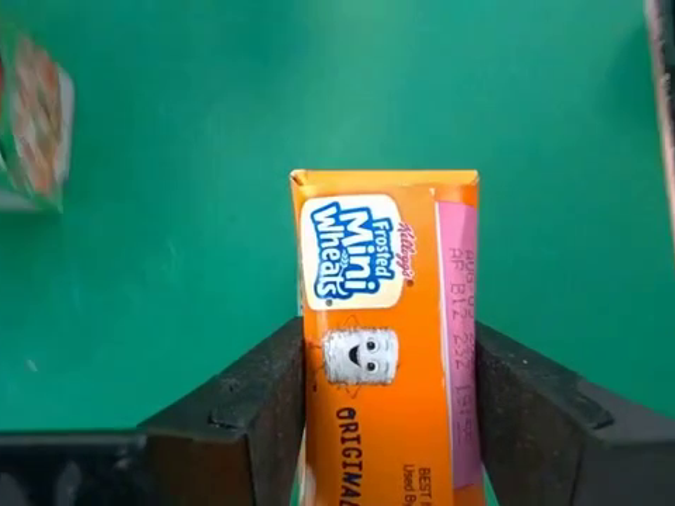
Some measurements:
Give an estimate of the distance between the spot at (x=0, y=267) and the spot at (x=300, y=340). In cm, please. about 21.2 centimetres
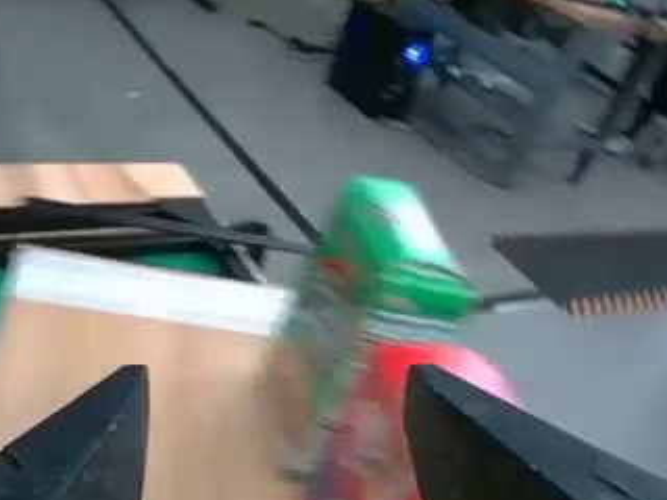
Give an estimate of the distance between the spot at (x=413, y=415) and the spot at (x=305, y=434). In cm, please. about 19.4 centimetres
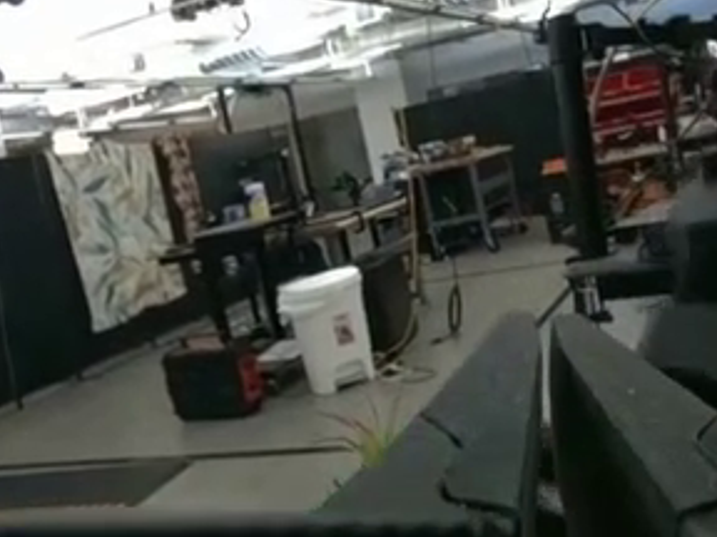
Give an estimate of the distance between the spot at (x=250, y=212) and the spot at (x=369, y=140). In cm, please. about 129.9 centimetres
